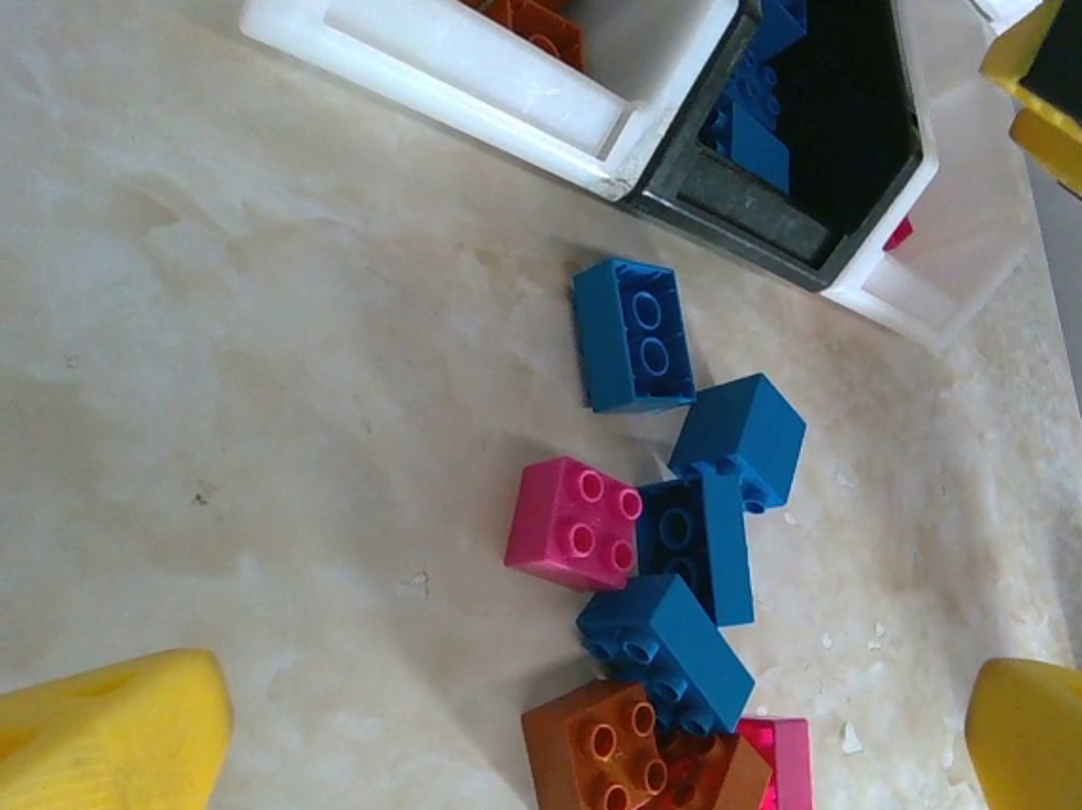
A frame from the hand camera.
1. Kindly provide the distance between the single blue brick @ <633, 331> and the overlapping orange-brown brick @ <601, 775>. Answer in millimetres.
135 millimetres
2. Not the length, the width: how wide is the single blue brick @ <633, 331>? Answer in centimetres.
3.8 centimetres
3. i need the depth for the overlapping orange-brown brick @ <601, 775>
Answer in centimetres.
19.7 centimetres
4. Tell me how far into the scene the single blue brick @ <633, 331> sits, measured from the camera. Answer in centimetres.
24.8 centimetres
